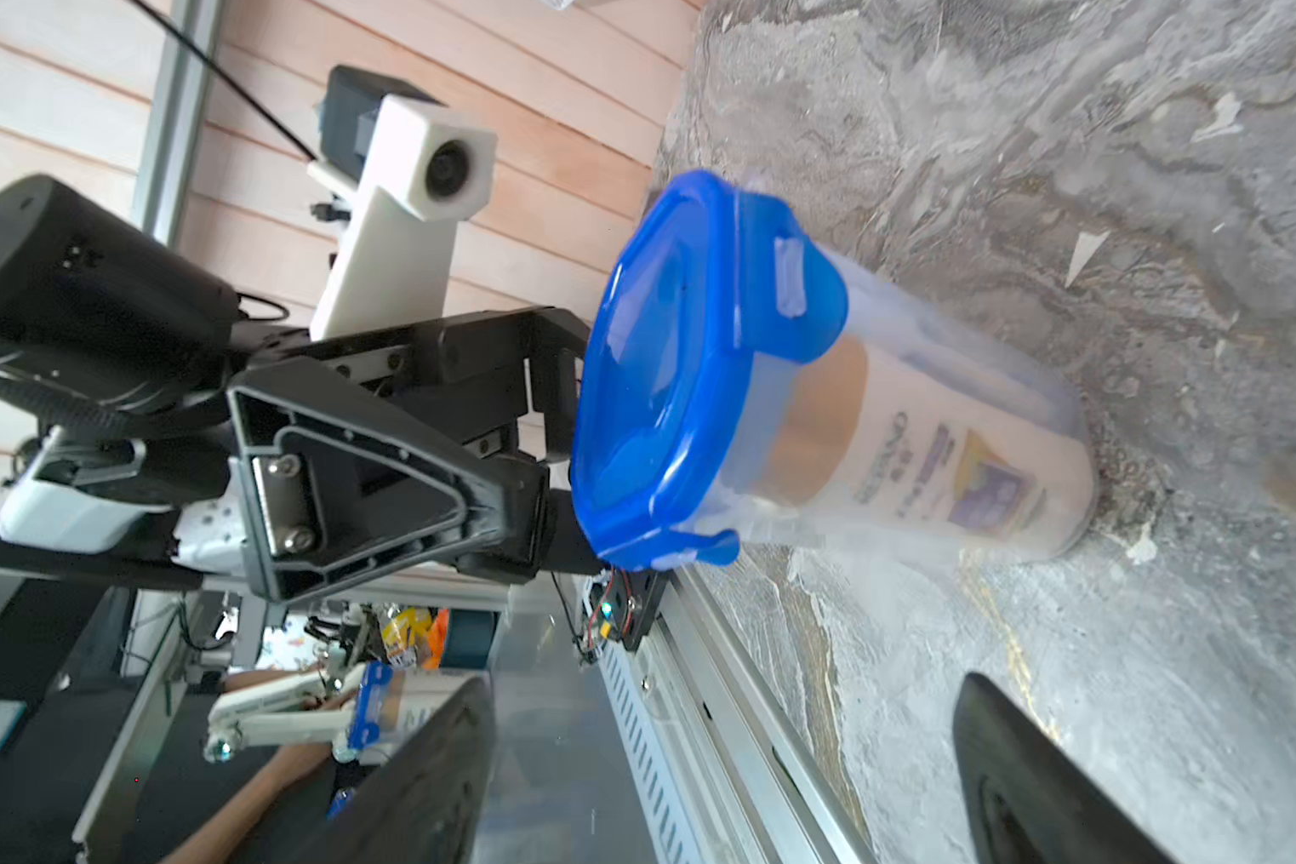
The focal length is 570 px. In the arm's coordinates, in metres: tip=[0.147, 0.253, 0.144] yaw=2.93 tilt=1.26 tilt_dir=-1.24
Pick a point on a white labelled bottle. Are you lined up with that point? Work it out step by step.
White labelled bottle: at (943, 456)
Spot straight below the gripper: (1146, 715)
Error right in the picture ~ 0.006 m (as if seen from straight overhead; perspective puts the point's pixel left of the landing spot)
Error up in the picture ~ 0.053 m
Picture right, in the arm's axes = (cos(yaw), sin(yaw)) = (cos(2.93), sin(2.93)) = (-0.978, 0.210)
Picture up, in the arm's axes = (-sin(yaw), cos(yaw)) = (-0.210, -0.978)
Move = error right * picture right + error up * picture up = 0.006 * (-0.978, 0.210) + 0.053 * (-0.210, -0.978) = (-0.017, -0.051) m
Target = tip + move = (0.147, 0.253) + (-0.017, -0.051) = (0.130, 0.202) m
Length of the move = sqrt((-0.017)**2 + (-0.051)**2) = 0.054 m
Lined up (within 0.02 m)? 0.054 >= 0.02, so no
